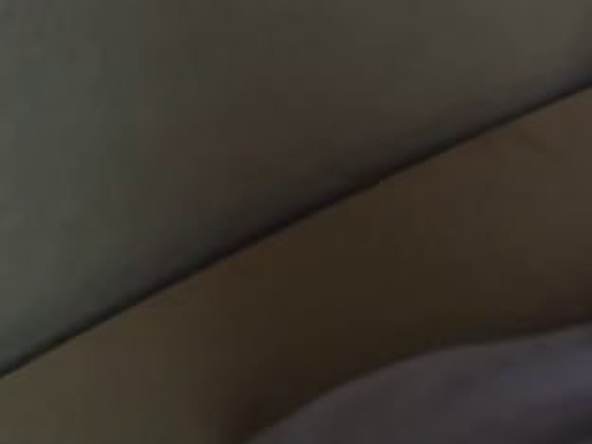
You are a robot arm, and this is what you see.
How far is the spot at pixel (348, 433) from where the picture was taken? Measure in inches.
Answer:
The spot at pixel (348, 433) appears at a camera distance of 8.1 inches.
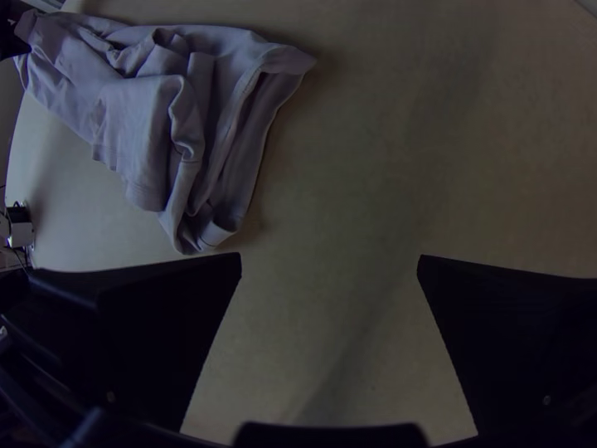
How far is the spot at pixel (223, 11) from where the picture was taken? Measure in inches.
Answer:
The spot at pixel (223, 11) appears at a camera distance of 8.8 inches.
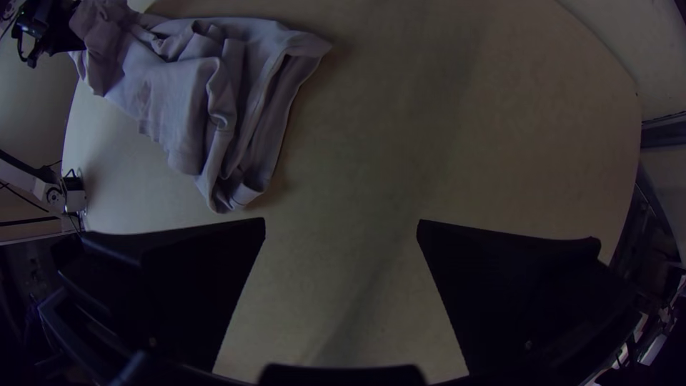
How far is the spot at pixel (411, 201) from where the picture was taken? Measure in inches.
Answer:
The spot at pixel (411, 201) appears at a camera distance of 8.2 inches.
